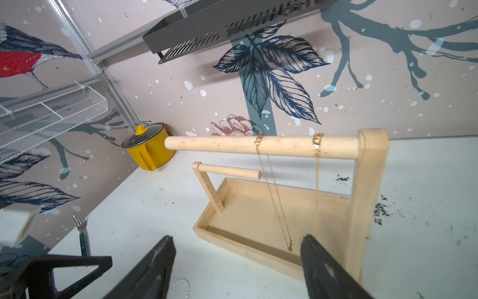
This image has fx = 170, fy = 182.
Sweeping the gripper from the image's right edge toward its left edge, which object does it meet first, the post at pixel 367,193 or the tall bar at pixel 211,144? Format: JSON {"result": "the post"}
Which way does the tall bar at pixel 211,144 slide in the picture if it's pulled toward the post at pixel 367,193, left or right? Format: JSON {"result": "right"}
